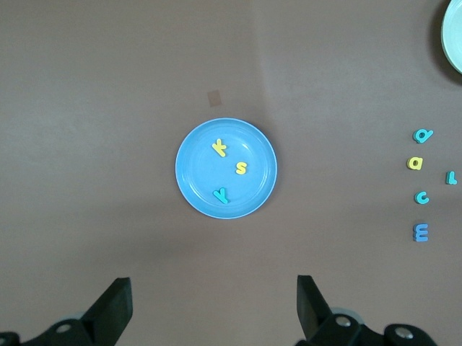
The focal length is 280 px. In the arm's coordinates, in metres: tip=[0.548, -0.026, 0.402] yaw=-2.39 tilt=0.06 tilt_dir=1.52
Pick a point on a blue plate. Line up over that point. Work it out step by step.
Blue plate: at (227, 183)
Spot straight below the gripper: (236, 181)
Error right in the picture ≈ -0.019 m
Error up in the picture ≈ -0.003 m
Picture right, in the arm's axes = (cos(yaw), sin(yaw)) = (cos(-2.39), sin(-2.39)) = (-0.731, -0.683)
Picture up, in the arm's axes = (-sin(yaw), cos(yaw)) = (0.683, -0.731)
Move = error right * picture right + error up * picture up = -0.019 * (-0.731, -0.683) + (-0.003) * (0.683, -0.731) = (0.012, 0.015) m
New position = tip + move = (0.548, -0.026) + (0.012, 0.015) = (0.560, -0.011) m
Length of the move = sqrt(0.012^2 + 0.015^2) = 0.019 m
Lined up before moving (within 0.02 m)? 0.019 < 0.02, so yes
